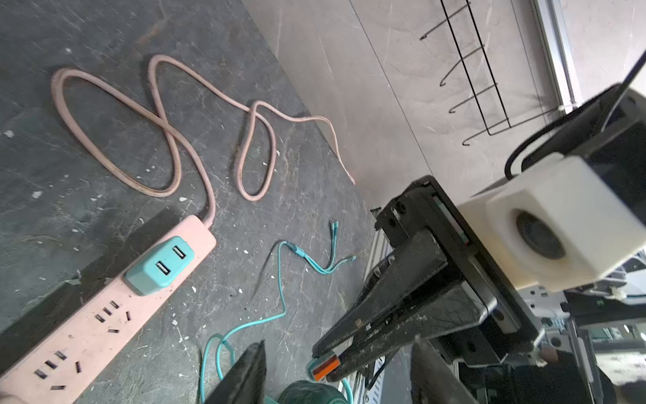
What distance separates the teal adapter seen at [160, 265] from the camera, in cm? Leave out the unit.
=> 23.6
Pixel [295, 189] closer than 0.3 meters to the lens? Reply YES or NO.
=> NO.
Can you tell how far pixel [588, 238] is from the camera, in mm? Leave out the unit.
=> 73
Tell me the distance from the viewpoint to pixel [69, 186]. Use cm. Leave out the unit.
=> 26.5
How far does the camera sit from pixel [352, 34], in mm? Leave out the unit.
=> 591
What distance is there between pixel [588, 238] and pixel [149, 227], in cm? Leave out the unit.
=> 34.9
